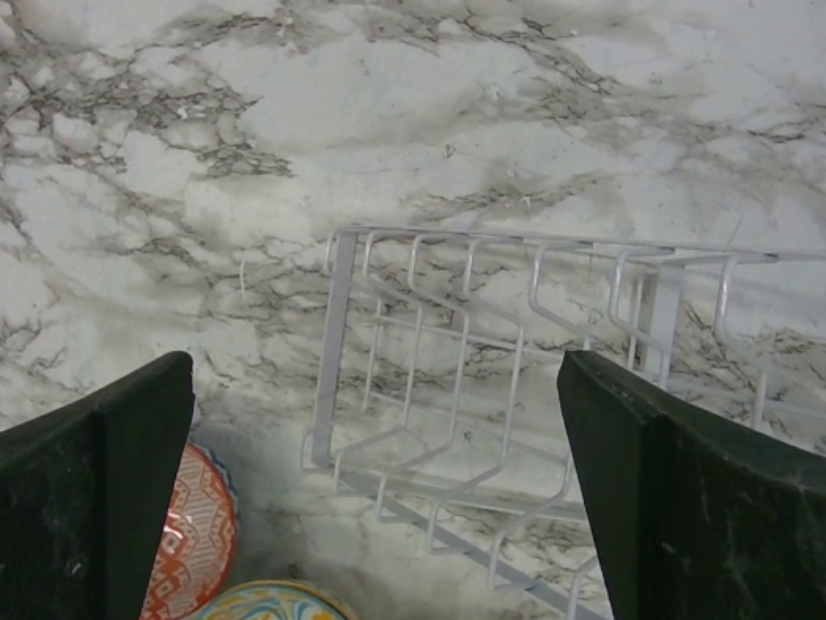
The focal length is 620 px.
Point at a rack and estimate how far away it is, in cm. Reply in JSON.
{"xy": [452, 328], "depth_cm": 39.2}
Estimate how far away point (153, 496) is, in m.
0.124
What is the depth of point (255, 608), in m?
0.381
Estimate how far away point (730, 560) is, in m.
0.074
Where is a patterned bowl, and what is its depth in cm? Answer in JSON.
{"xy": [192, 560], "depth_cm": 36.7}
